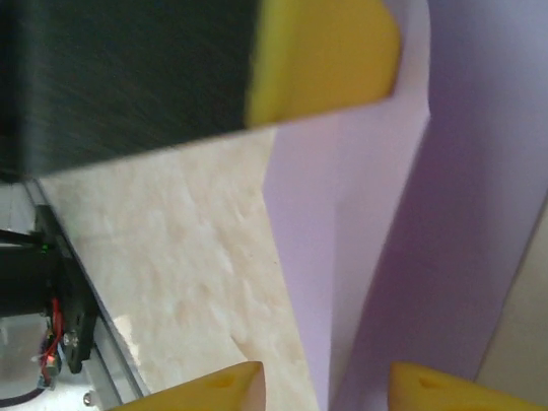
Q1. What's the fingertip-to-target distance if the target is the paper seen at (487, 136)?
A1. It measures 70 millimetres.

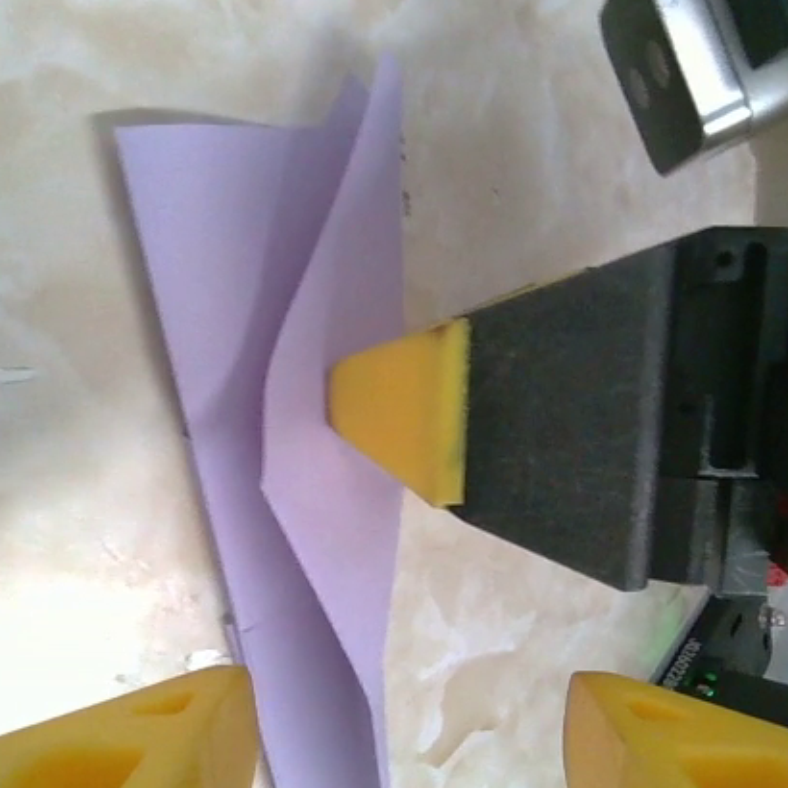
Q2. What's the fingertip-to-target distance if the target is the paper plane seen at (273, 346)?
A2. It measures 94 millimetres.

